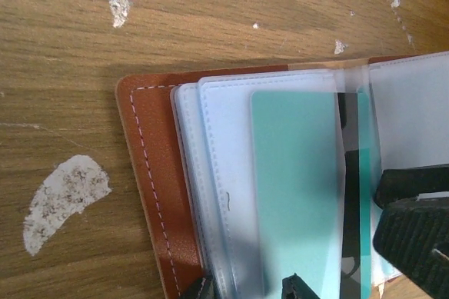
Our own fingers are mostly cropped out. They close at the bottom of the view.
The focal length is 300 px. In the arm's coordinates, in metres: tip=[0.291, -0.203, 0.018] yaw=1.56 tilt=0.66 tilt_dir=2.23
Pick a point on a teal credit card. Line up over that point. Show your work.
Teal credit card: pixel (296, 134)
Where the gripper would land: (246, 295)
Offset right in the picture ≈ 0.018 m
Offset up in the picture ≈ 0.051 m
Picture right, in the arm's axes = (cos(yaw), sin(yaw)) = (cos(1.56), sin(1.56)) = (0.011, 1.000)
Picture up, in the arm's axes = (-sin(yaw), cos(yaw)) = (-1.000, 0.011)
Move = offset right × picture right + offset up × picture up = 0.018 × (0.011, 1.000) + 0.051 × (-1.000, 0.011) = (-0.051, 0.019) m
Target = tip + move = (0.291, -0.203) + (-0.051, 0.019) = (0.240, -0.184) m
Distance to move = √((-0.051)² + 0.019²) = 0.054 m
Lined up before moving (within 0.02 m)? 0.054 ≥ 0.02, so no
